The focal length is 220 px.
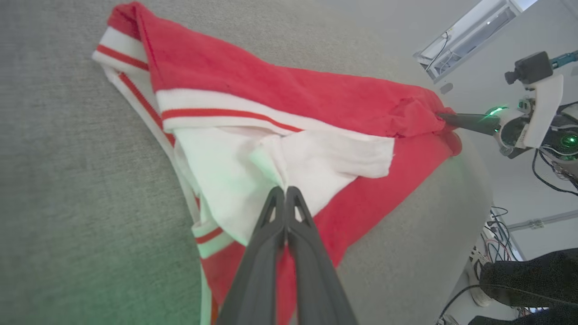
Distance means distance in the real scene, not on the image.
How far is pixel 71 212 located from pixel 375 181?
0.701 ft

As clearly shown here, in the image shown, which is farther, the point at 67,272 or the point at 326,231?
the point at 326,231

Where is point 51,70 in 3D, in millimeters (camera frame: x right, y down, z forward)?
(-136, -48, 119)

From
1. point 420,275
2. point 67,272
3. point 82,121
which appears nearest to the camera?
point 67,272

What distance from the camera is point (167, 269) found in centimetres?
10.5

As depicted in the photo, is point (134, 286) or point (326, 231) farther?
point (326, 231)

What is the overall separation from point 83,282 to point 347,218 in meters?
0.159

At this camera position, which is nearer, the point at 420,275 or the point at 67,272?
the point at 67,272

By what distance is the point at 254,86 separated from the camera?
0.160m

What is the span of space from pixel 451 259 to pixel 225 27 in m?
0.339

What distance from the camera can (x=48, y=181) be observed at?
0.319ft

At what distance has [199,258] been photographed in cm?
11.5

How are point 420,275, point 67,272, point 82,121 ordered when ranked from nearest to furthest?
point 67,272 → point 82,121 → point 420,275

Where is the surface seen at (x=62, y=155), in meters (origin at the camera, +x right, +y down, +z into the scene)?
(-0.112, 0.001, 0.104)

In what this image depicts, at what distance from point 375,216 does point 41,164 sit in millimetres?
225

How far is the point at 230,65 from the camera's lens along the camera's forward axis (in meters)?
0.153

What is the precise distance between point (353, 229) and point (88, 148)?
18.1cm

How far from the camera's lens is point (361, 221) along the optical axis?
0.185 m

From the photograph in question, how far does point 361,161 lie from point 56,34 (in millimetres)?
236

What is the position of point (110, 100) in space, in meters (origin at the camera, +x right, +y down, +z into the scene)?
(-0.105, -0.031, 0.127)

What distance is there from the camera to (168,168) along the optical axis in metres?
0.124

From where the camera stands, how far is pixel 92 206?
10.2 cm

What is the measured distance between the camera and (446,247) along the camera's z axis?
24.8 cm
